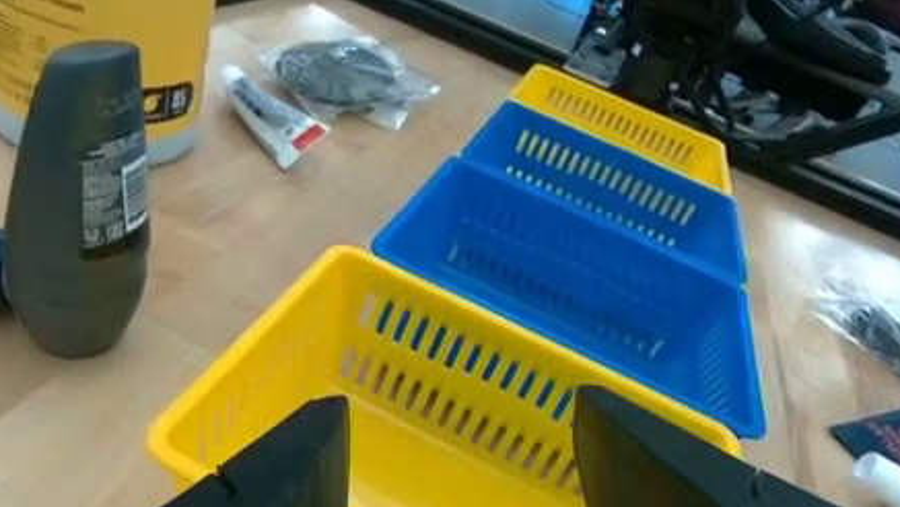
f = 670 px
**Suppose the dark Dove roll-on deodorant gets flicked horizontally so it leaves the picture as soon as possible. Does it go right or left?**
left

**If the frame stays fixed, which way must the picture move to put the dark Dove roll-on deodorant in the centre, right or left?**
right

